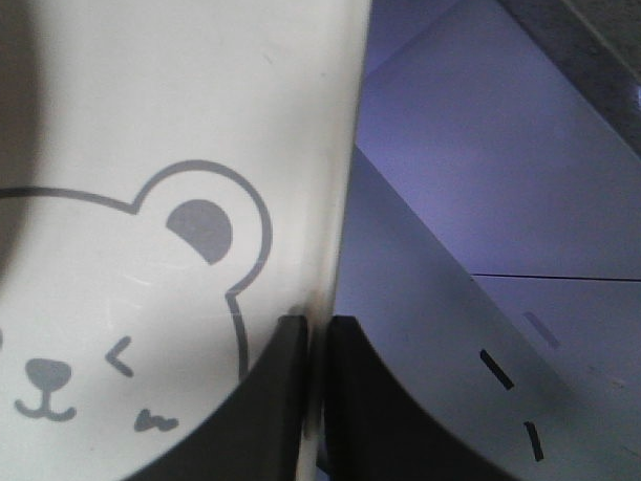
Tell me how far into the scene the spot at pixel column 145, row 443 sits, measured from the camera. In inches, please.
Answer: 5 inches
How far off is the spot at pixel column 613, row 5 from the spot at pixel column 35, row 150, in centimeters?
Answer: 28 centimeters
